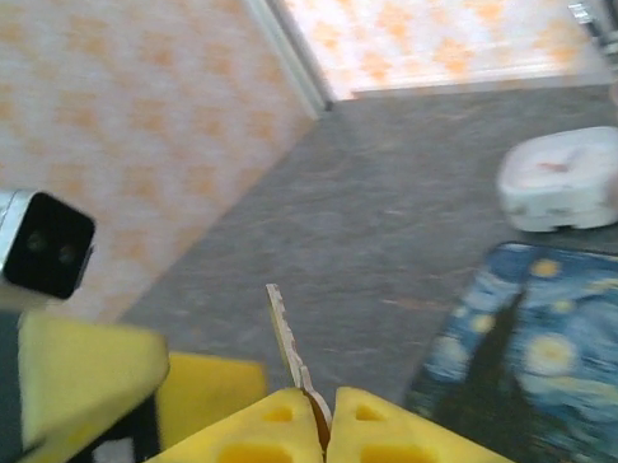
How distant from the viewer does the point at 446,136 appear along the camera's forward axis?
565 mm

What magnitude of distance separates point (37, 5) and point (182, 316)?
42.2cm

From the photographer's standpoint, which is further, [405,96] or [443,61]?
[405,96]

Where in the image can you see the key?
(288, 332)

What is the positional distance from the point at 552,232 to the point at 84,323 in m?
0.352

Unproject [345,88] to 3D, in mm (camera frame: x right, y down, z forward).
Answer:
(61, -240, 832)

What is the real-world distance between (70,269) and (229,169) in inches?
23.18

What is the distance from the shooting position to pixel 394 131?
2.104 ft

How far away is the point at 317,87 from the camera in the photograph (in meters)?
0.851

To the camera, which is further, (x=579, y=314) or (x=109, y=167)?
(x=109, y=167)

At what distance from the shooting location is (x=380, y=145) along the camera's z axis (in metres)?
0.630

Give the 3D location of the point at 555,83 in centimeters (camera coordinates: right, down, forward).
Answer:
(27.2, -16.4, 53.5)

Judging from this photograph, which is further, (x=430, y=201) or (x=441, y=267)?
(x=430, y=201)

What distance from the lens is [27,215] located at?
211 millimetres

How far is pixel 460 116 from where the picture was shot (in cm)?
58.4

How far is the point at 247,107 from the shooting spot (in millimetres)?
809

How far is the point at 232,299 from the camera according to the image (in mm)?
548

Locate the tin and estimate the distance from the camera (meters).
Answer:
(591, 400), 0.208 meters

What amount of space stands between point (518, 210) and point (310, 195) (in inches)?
11.99
